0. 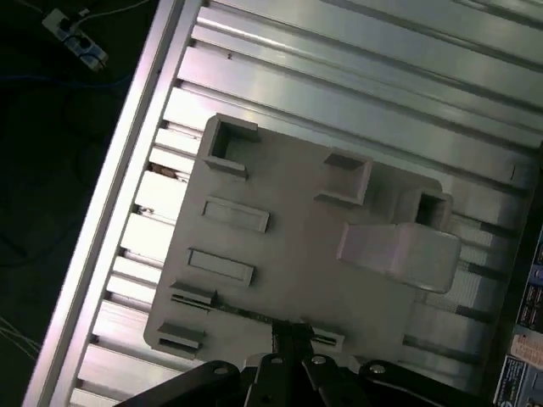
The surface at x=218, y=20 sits 12.0 in from the camera.
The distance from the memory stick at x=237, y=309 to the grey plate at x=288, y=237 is 2.9 in.
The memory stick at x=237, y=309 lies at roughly 11.1 in from the camera.
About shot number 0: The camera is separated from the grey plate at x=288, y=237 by 11.4 in.
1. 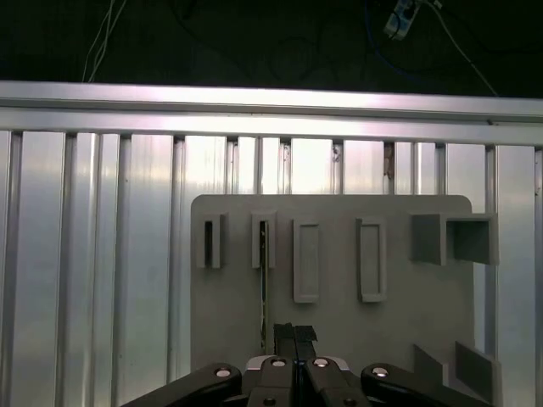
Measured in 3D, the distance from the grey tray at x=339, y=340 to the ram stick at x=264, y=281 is 2.8 in.
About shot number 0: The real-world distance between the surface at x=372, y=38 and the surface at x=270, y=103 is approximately 4.5 in.
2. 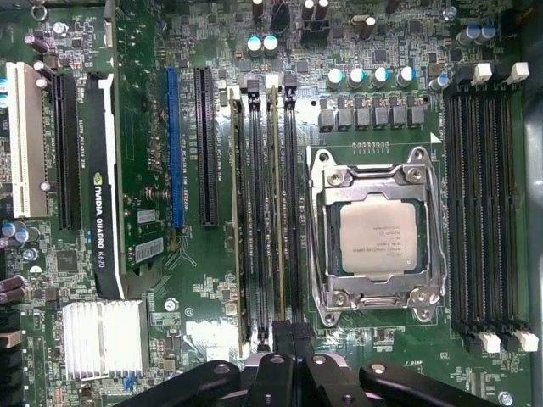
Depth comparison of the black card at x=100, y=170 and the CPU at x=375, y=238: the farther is the CPU.
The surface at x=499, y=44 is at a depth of 7.7 in.
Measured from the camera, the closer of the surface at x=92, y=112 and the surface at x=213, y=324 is the surface at x=92, y=112.
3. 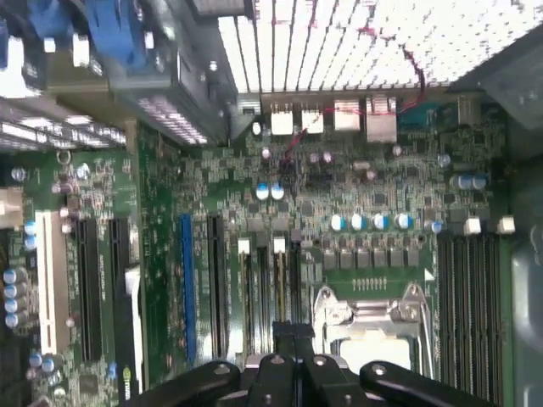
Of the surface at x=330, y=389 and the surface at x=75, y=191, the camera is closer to the surface at x=330, y=389.
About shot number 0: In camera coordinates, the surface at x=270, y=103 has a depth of 11.9 in.
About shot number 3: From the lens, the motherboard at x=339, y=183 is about 8.4 in away.
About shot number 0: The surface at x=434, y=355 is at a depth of 11.7 in.
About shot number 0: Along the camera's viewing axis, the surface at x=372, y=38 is 12.1 in out.
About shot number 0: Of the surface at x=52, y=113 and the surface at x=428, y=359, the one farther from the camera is the surface at x=52, y=113.
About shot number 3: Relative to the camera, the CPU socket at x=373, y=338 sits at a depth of 8.1 in.
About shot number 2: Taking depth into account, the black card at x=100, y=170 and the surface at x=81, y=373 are 5.3 in apart.
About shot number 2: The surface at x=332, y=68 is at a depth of 7.7 in.
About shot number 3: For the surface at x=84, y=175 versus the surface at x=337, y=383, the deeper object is the surface at x=84, y=175.
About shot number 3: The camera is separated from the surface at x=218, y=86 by 6.4 in.
